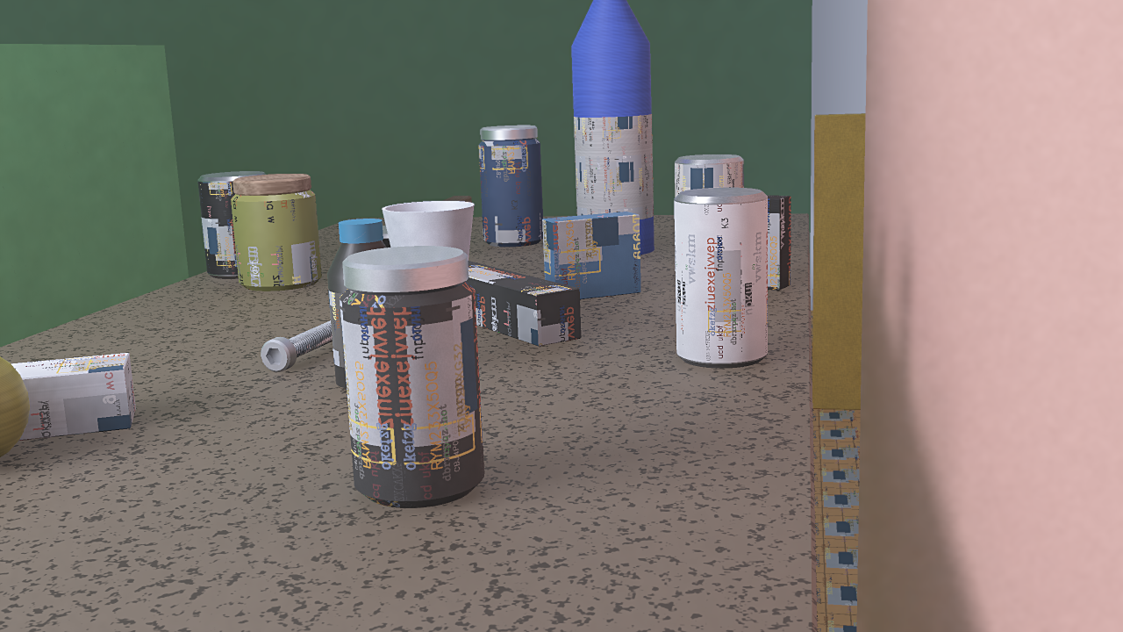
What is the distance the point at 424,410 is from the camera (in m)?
0.58

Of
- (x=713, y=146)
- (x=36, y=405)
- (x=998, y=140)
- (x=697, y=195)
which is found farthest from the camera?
(x=713, y=146)

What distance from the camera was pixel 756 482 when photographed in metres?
0.61

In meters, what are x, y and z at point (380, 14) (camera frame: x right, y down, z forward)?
(-0.601, -1.000, 3.919)

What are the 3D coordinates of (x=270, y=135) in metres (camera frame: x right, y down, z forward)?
(-0.907, -0.562, 3.682)

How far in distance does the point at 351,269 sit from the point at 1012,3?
318 mm

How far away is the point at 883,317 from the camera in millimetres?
1213

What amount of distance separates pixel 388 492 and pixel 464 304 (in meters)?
0.10

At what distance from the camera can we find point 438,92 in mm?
4133

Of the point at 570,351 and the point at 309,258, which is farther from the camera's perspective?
the point at 309,258

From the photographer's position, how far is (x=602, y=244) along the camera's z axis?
3.590 feet

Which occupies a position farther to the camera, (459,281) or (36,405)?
(36,405)

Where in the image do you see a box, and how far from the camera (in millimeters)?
(594,253), 1093 millimeters

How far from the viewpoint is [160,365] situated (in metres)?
0.91

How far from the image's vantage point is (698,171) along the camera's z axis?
1244 mm

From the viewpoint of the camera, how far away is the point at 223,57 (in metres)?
3.54

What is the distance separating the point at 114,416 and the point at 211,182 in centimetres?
55.7

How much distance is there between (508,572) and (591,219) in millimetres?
607
